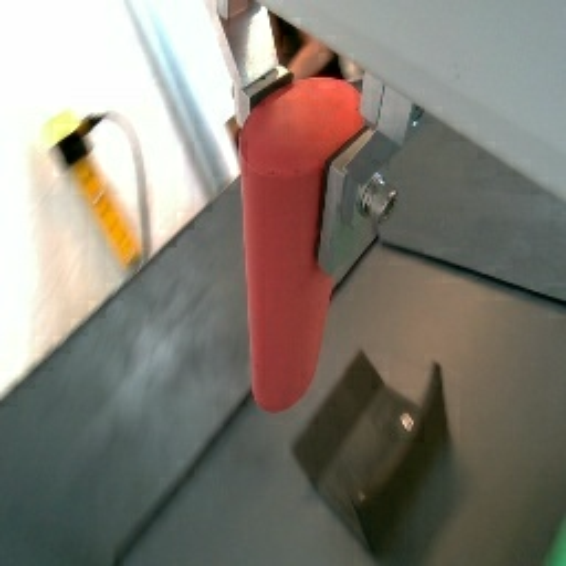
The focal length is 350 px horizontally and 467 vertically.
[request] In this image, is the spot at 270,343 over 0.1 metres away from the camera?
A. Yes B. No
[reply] A
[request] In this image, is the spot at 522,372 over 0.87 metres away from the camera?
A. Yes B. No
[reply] B
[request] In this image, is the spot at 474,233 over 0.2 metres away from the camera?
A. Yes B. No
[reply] A
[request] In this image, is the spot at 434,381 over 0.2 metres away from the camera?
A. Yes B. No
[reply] A
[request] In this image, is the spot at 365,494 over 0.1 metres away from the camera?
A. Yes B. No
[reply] A
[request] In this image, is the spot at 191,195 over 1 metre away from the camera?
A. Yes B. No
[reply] B
